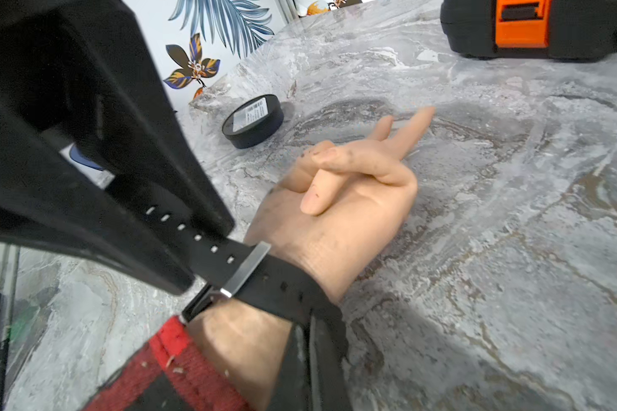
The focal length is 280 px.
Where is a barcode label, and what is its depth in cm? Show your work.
Pixel: (249, 115)
Edge pixels: (233, 123), (266, 106)
Size in pixels = √((266 - 233)² + (123 - 106)²) = 37 px
Actual size ≈ 4.6 cm
Distance from the camera = focal length × actual size / size in pixels = 280 × 4.6 / 37 = 34.8 cm
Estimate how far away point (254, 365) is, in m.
0.097
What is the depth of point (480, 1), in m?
0.237
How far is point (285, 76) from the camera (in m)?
0.438
